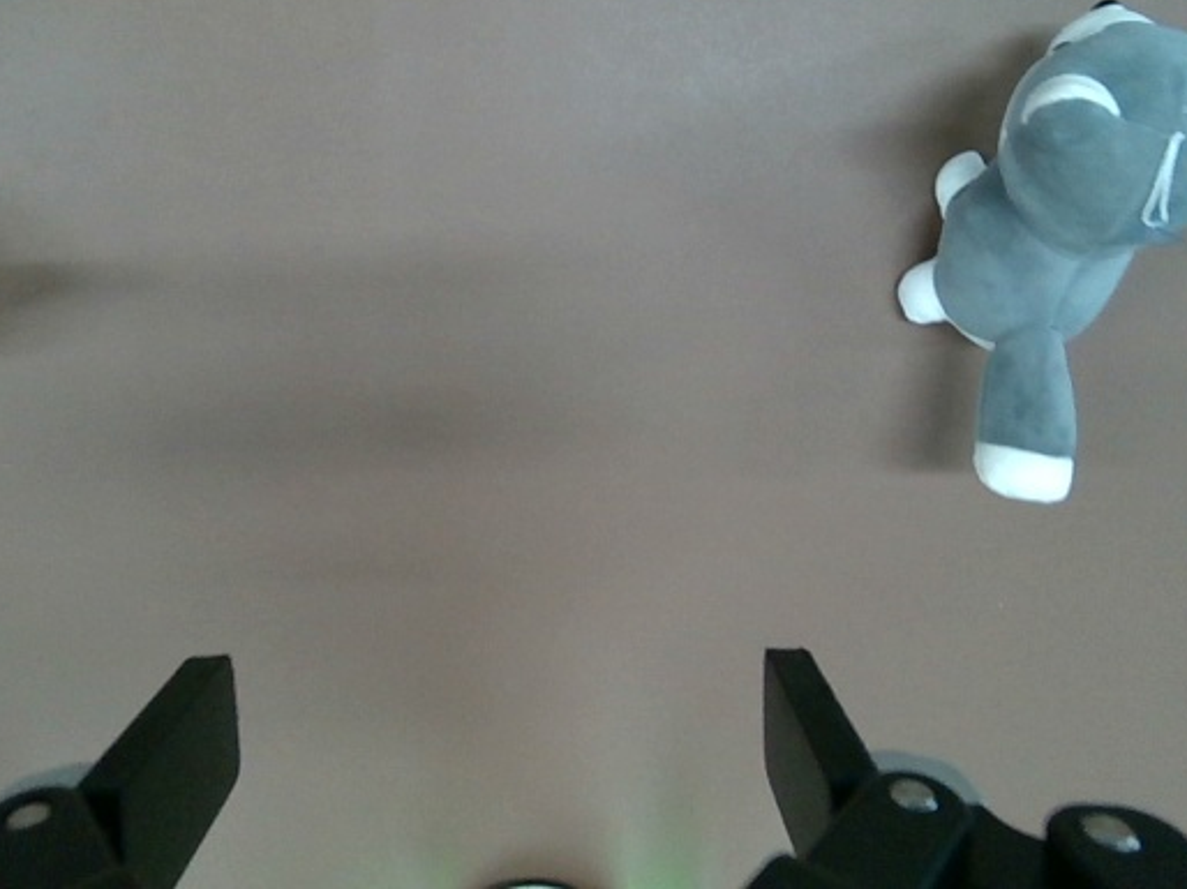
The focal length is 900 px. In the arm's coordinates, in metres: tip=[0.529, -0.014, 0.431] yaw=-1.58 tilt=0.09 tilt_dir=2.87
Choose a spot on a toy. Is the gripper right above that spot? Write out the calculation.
Toy: pixel (1132, 132)
Going straight down, the gripper lands at: (552, 295)
Error right in the image: about 0.279 m
Error up in the image: about 0.100 m
Image right, in the arm's axes = (cos(yaw), sin(yaw)) = (cos(-1.58), sin(-1.58)) = (-0.009, -1.000)
Image up, in the arm's axes = (-sin(yaw), cos(yaw)) = (1.000, -0.009)
Move = error right * image right + error up * image up = 0.279 * (-0.009, -1.000) + 0.100 * (1.000, -0.009) = (0.097, -0.280) m
Goal = tip + move = (0.529, -0.014) + (0.097, -0.280) = (0.626, -0.294) m
Distance to move = sqrt(0.097^2 + (-0.280)^2) = 0.296 m
Lined up (within 0.02 m)? 0.296 >= 0.02, so no
